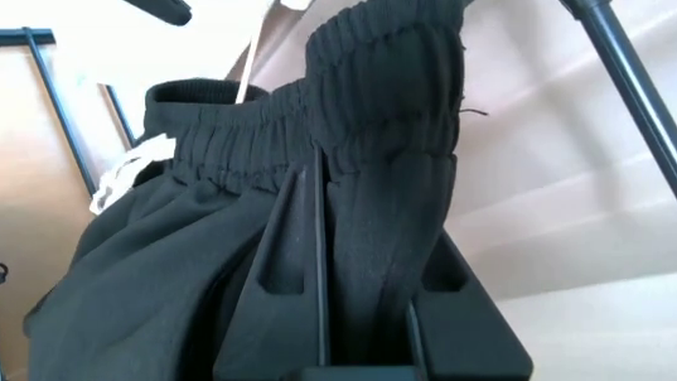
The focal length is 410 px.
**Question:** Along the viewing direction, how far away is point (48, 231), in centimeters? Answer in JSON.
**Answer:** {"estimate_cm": 103.6}

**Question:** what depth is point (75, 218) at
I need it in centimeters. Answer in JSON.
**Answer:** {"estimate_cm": 108.5}

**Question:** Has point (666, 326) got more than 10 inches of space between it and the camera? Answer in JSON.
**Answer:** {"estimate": true}

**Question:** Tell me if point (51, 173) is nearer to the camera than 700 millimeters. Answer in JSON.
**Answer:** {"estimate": false}

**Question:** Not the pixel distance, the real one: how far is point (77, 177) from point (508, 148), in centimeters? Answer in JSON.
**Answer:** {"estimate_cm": 112.5}

